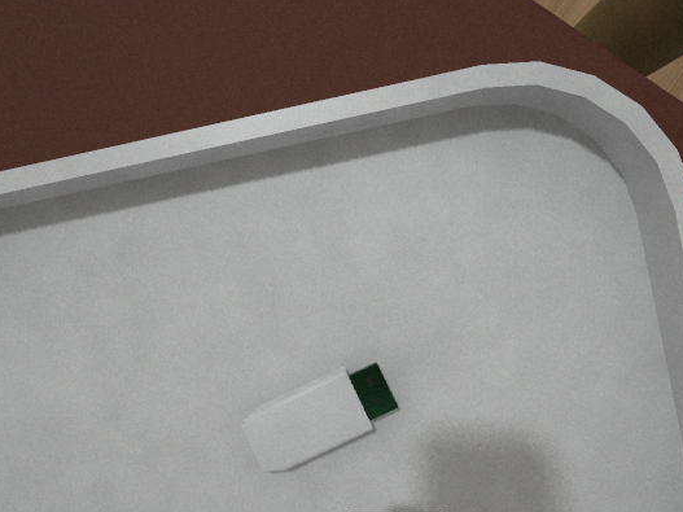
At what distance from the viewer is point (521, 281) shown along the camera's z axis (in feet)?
0.620

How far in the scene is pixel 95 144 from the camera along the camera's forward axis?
0.194m

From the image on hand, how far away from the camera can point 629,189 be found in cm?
18.7

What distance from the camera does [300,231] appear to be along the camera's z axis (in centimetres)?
19.0

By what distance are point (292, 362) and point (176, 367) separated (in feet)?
0.114

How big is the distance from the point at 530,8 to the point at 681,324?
0.099 m

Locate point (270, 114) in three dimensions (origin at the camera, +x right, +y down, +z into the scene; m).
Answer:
(-0.019, -0.037, 0.168)

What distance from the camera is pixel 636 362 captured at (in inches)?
7.43

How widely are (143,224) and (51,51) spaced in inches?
2.36

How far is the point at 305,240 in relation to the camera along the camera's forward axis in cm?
19.0

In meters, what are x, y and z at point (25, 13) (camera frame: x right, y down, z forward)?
(-0.096, -0.073, 0.194)

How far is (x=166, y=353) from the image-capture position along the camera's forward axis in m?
0.191

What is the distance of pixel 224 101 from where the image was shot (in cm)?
19.3

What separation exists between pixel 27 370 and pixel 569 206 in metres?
0.168
